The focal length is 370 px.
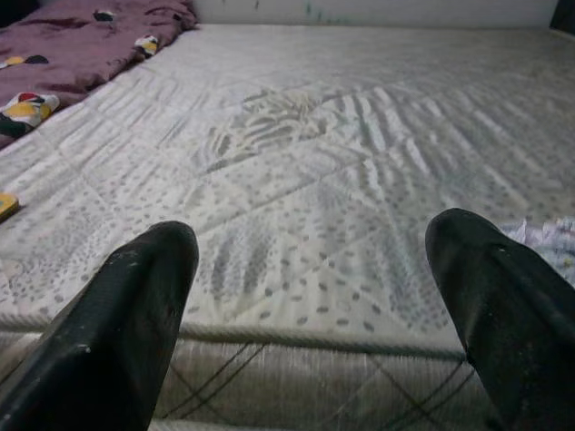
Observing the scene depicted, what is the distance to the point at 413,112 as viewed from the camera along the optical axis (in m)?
0.61

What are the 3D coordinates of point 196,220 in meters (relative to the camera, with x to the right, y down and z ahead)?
(-0.089, 0.006, 0.362)

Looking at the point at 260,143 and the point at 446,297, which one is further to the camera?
the point at 260,143

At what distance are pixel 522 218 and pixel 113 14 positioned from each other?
1.21 m

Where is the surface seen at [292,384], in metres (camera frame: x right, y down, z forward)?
(0.004, 0.112, 0.244)

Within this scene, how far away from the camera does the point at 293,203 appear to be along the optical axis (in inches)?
15.15

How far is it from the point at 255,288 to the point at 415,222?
0.17 meters

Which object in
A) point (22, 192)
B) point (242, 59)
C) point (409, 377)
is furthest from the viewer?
point (242, 59)

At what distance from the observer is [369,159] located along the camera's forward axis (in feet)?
1.53

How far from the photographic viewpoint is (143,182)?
42.3 cm

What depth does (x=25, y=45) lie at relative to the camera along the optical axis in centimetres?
88.0

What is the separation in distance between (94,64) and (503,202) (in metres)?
0.81

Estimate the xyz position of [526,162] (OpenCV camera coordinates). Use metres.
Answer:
(0.305, -0.067, 0.467)

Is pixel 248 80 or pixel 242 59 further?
pixel 242 59

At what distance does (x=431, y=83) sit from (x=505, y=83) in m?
0.16

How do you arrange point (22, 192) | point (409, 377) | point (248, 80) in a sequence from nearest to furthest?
1. point (409, 377)
2. point (22, 192)
3. point (248, 80)

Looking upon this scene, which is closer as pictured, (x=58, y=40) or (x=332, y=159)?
(x=332, y=159)

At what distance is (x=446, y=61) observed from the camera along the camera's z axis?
2.947 ft

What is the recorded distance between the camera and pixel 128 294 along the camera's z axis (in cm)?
6.4

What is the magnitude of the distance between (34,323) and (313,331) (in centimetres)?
20.2

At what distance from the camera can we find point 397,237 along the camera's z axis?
1.111ft

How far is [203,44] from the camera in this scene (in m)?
1.03

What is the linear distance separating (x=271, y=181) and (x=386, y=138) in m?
0.20
